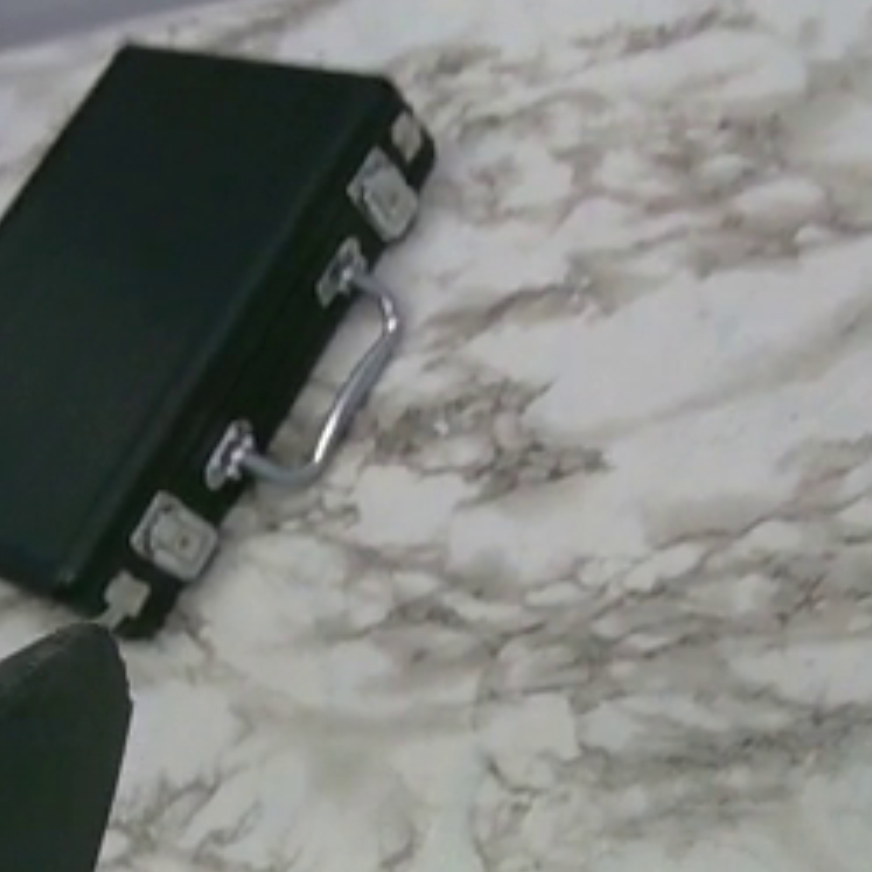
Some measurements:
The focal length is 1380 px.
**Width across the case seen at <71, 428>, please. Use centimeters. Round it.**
29 centimeters

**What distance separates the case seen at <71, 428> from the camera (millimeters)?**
636 millimeters

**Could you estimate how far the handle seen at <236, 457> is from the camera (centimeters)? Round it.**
64 centimeters

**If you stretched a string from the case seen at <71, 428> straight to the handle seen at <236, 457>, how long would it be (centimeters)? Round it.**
8 centimeters

